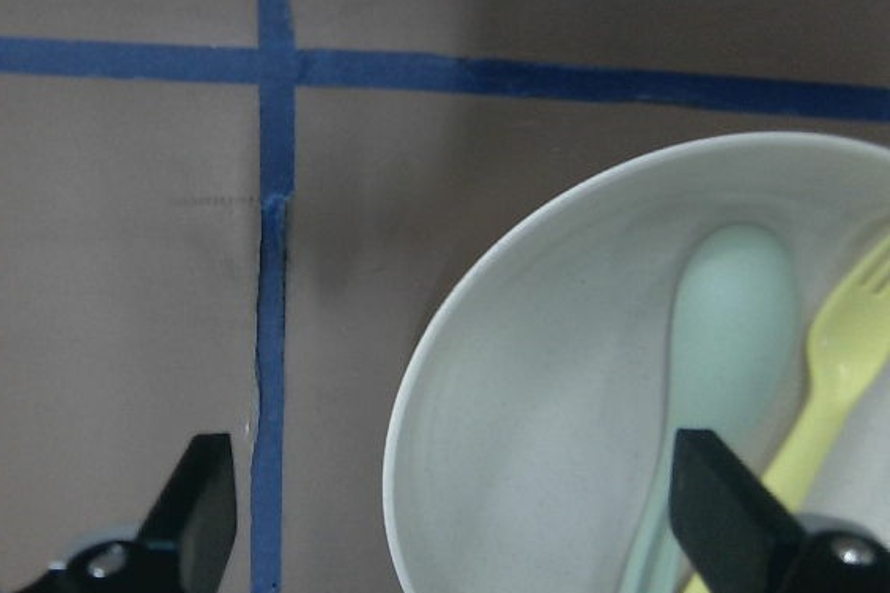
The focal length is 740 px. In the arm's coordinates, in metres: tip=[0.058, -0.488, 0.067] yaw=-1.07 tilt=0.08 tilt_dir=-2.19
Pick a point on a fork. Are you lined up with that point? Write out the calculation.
Fork: pixel (812, 418)
Spot straight below the gripper: (433, 338)
Gap right in the picture ≈ 0.114 m
Gap up in the picture ≈ -0.023 m
Picture right, in the arm's axes = (cos(yaw), sin(yaw)) = (cos(-1.07), sin(-1.07)) = (0.480, -0.877)
Picture up, in the arm's axes = (-sin(yaw), cos(yaw)) = (0.877, 0.480)
Move = gap right × picture right + gap up × picture up = 0.114 × (0.480, -0.877) + (-0.023) × (0.877, 0.480) = (0.035, -0.111) m
Target = tip + move = (0.058, -0.488) + (0.035, -0.111) = (0.093, -0.599) m
Distance to move = √(0.035² + (-0.111)²) = 0.116 m
Lined up (within 0.02 m)? 0.116 ≥ 0.02, so no
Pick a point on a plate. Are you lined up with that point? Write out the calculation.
Plate: pixel (512, 436)
Spot straight below the gripper: (433, 338)
Gap right in the picture ≈ 0.026 m
Gap up in the picture ≈ -0.035 m
Picture right, in the arm's axes = (cos(yaw), sin(yaw)) = (cos(-1.07), sin(-1.07)) = (0.480, -0.877)
Picture up, in the arm's axes = (-sin(yaw), cos(yaw)) = (0.877, 0.480)
Move = gap right × picture right + gap up × picture up = 0.026 × (0.480, -0.877) + (-0.035) × (0.877, 0.480) = (-0.018, -0.040) m
Target = tip + move = (0.058, -0.488) + (-0.018, -0.040) = (0.040, -0.528) m
Distance to move = √((-0.018)² + (-0.040)²) = 0.044 m
Lined up (within 0.02 m)? 0.044 ≥ 0.02, so no
